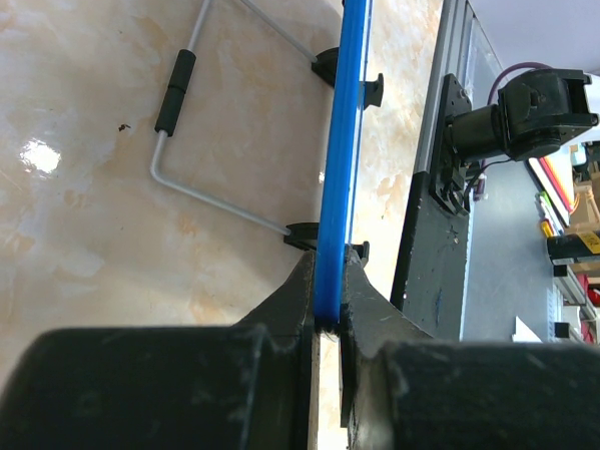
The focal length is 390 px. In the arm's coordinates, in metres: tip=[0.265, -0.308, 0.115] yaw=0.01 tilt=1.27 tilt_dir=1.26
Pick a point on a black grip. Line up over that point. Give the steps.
Black grip: pixel (183, 68)
Going straight down, the gripper lands at: (200, 277)
Error right in the image ≈ -0.028 m
Error up in the image ≈ 0.113 m
Image right, in the arm's axes = (cos(yaw), sin(yaw)) = (cos(0.01), sin(0.01)) = (1.000, 0.010)
Image up, in the arm's axes = (-sin(yaw), cos(yaw)) = (-0.010, 1.000)
Move = error right × image right + error up × image up = -0.028 × (1.000, 0.010) + 0.113 × (-0.010, 1.000) = (-0.029, 0.113) m
Target = tip + move = (0.265, -0.308) + (-0.029, 0.113) = (0.236, -0.195) m
Distance to move = √((-0.029)² + 0.113²) = 0.117 m
Lined up before the move (within 0.02 m)? 0.117 ≥ 0.02, so no
